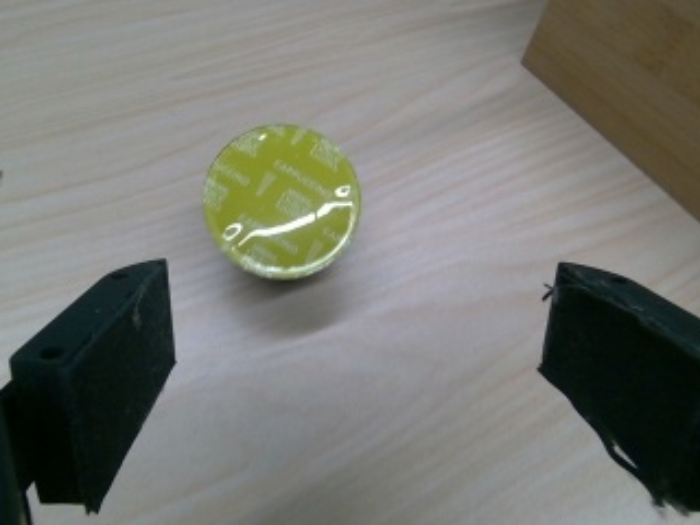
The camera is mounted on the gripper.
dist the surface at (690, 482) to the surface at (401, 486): 0.090 m
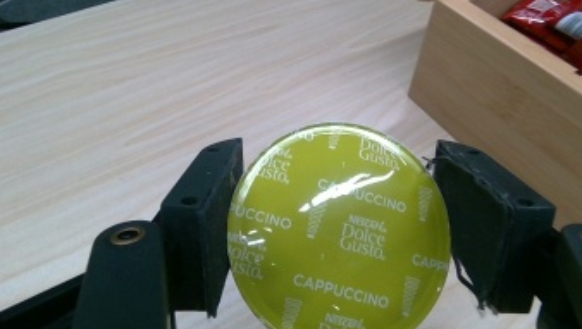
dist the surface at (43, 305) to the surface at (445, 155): 0.086 m
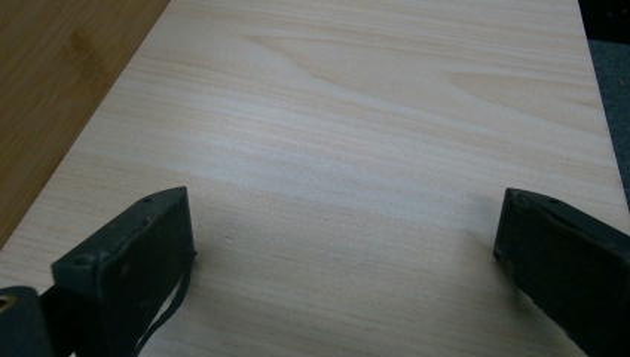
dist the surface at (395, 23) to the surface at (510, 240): 0.109 m
